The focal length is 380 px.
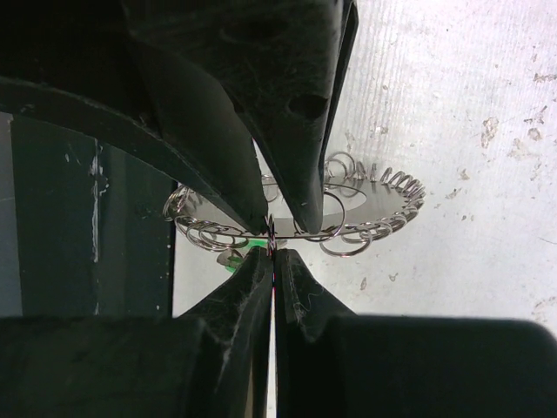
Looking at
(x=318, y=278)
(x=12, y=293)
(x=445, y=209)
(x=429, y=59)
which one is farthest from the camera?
(x=12, y=293)

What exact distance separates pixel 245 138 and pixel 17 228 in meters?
0.28

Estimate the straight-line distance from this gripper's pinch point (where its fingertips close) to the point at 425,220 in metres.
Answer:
0.18

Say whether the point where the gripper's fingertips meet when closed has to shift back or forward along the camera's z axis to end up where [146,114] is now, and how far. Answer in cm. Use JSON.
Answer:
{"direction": "back", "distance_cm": 7.3}

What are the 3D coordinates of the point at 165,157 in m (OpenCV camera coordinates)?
(-0.028, -0.013, 0.094)

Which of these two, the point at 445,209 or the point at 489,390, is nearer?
the point at 489,390

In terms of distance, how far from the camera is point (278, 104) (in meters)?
0.07

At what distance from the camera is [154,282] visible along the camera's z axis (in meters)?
0.32

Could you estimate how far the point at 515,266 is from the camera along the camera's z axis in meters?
0.29

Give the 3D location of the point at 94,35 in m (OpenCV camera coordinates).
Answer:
(-0.032, -0.030, 0.065)

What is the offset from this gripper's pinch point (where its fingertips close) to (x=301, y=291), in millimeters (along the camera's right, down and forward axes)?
(8, 3, -54)

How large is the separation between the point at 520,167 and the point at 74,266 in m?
0.36

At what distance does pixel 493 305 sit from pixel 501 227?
0.07 meters

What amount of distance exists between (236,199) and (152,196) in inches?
7.98

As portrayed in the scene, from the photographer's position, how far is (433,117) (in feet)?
0.89

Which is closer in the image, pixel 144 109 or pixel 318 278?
pixel 144 109

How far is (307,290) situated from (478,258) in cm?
24.7

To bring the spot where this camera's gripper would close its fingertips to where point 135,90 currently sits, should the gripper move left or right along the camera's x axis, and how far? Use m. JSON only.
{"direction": "left", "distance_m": 0.025}

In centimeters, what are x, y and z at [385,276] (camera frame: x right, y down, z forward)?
(8.6, 5.4, 30.3)

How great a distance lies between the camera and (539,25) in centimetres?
25.1

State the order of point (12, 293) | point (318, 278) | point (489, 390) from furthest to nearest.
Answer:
point (12, 293)
point (318, 278)
point (489, 390)

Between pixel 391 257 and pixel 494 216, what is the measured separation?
0.08 metres

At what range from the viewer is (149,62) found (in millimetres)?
78

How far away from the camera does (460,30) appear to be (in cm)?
25.6

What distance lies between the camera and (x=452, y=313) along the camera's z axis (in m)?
0.31

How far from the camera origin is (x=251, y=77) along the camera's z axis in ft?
0.20
